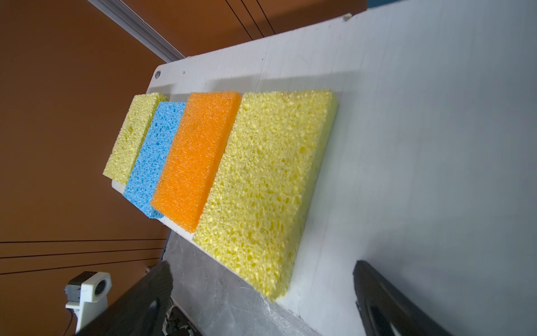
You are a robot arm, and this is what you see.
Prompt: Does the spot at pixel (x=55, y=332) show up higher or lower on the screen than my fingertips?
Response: lower

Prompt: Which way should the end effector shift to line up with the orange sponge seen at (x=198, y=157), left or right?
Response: left

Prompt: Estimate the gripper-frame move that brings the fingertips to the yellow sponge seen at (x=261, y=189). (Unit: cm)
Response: 0.1 centimetres to the right, then 1.6 centimetres up, then 4.4 centimetres forward

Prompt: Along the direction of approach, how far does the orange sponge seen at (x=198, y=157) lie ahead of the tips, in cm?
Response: 8.8 centimetres

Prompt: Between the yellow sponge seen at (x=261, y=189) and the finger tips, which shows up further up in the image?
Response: the yellow sponge seen at (x=261, y=189)

